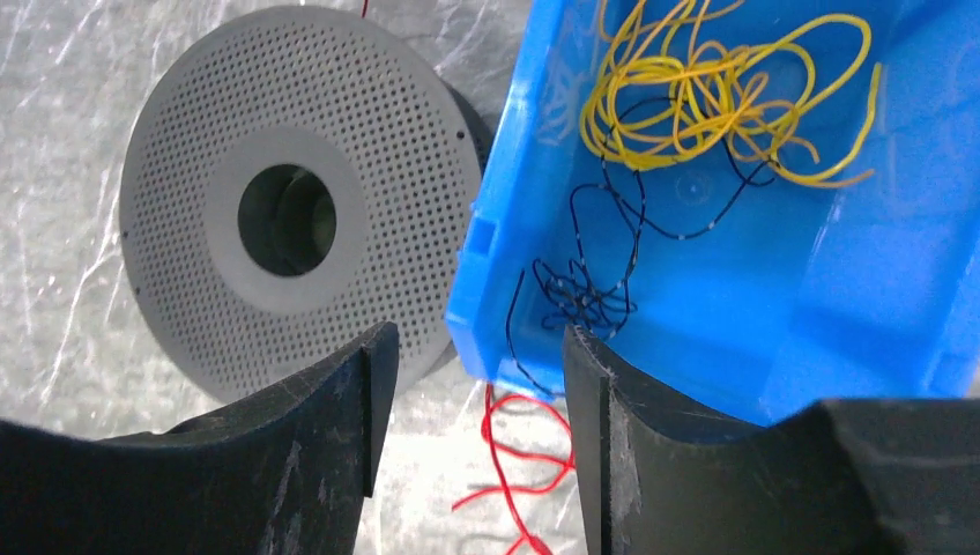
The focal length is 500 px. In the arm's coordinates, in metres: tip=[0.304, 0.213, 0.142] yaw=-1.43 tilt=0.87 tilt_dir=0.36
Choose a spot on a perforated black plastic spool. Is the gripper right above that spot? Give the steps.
Perforated black plastic spool: pixel (301, 93)
Where the gripper would land: (540, 306)
Offset right in the picture ≈ -0.105 m
Offset up in the picture ≈ 0.101 m
Picture right, in the arm's axes = (cos(yaw), sin(yaw)) = (cos(-1.43), sin(-1.43)) = (0.140, -0.990)
Picture up, in the arm's axes = (-sin(yaw), cos(yaw)) = (0.990, 0.140)
Move = offset right × picture right + offset up × picture up = -0.105 × (0.140, -0.990) + 0.101 × (0.990, 0.140) = (0.085, 0.118) m
New position = tip + move = (0.304, 0.213) + (0.085, 0.118) = (0.389, 0.331) m
Length of the move = √(0.085² + 0.118²) = 0.145 m
Lined up (within 0.02 m)? 0.145 ≥ 0.02, so no
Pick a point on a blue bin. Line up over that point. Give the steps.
Blue bin: pixel (811, 305)
Where the gripper would land: (540, 306)
Offset right in the picture ≈ 0.125 m
Offset up in the picture ≈ 0.003 m
Picture right, in the arm's axes = (cos(yaw), sin(yaw)) = (cos(-1.43), sin(-1.43)) = (0.140, -0.990)
Picture up, in the arm's axes = (-sin(yaw), cos(yaw)) = (0.990, 0.140)
Move = offset right × picture right + offset up × picture up = 0.125 × (0.140, -0.990) + 0.003 × (0.990, 0.140) = (0.020, -0.123) m
New position = tip + move = (0.304, 0.213) + (0.020, -0.123) = (0.324, 0.090) m
Length of the move = √(0.020² + (-0.123)²) = 0.125 m
Lined up already (within 0.02 m)? 0.125 ≥ 0.02, so no
